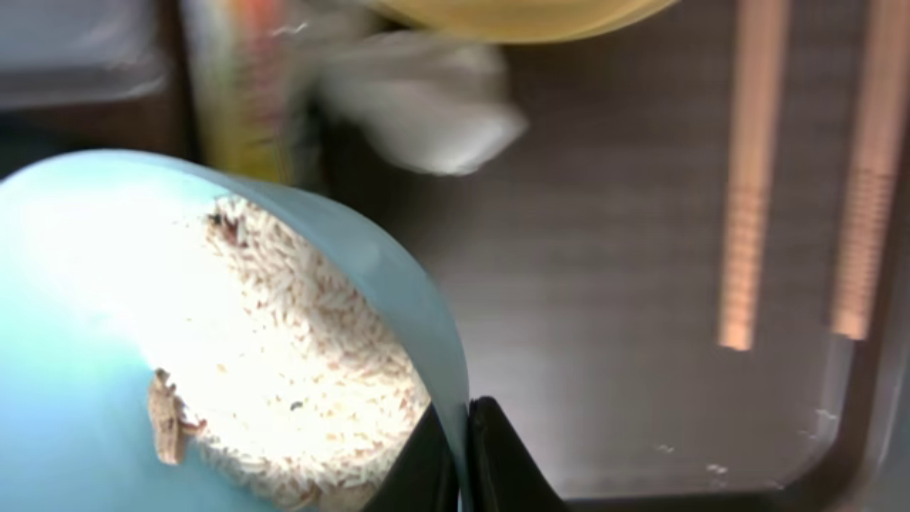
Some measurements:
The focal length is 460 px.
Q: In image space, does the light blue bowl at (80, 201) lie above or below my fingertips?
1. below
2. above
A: 2
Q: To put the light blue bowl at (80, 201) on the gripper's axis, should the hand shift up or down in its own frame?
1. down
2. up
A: 2
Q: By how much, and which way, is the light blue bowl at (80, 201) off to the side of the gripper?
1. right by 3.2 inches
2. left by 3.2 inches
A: 2
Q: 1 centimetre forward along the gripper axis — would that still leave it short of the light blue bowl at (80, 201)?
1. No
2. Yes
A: 2
